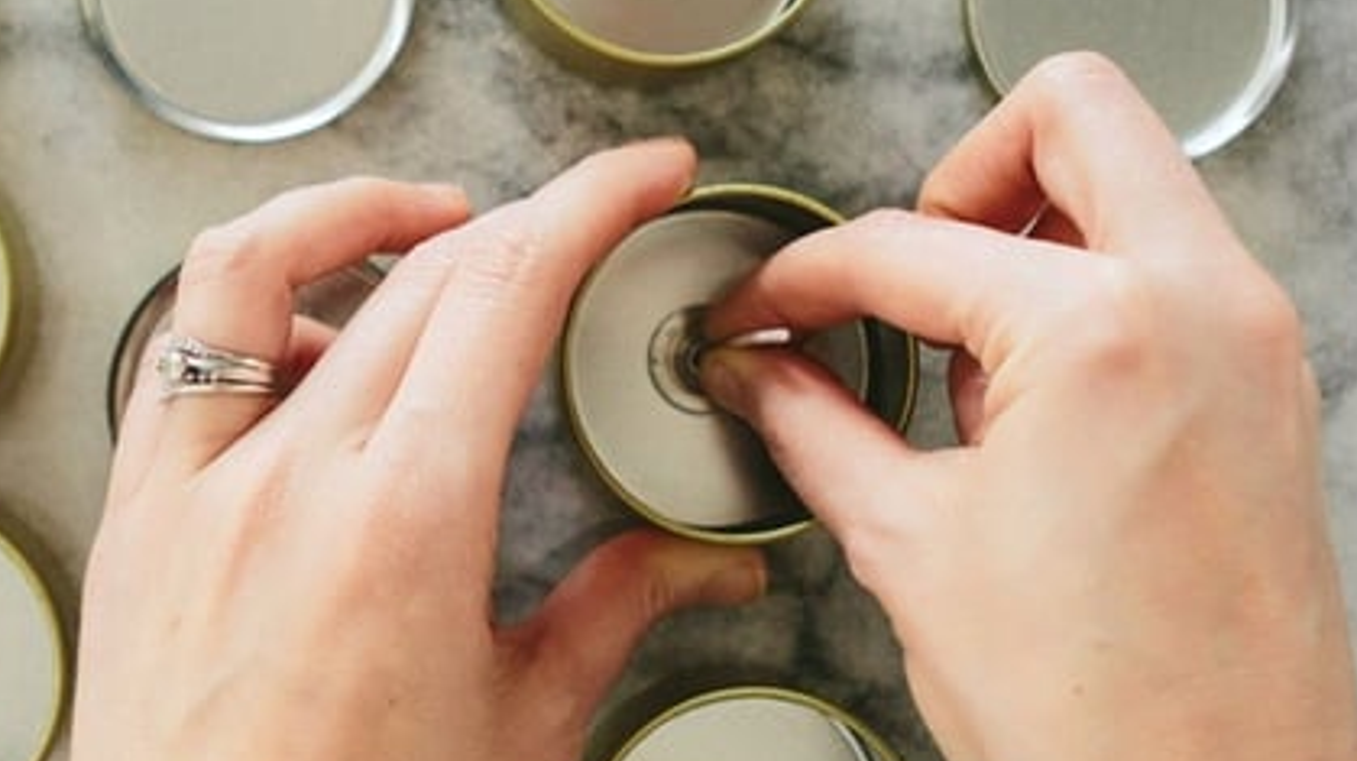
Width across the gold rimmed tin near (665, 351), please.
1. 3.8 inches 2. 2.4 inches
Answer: 2
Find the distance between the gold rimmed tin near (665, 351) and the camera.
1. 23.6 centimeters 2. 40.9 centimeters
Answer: 2
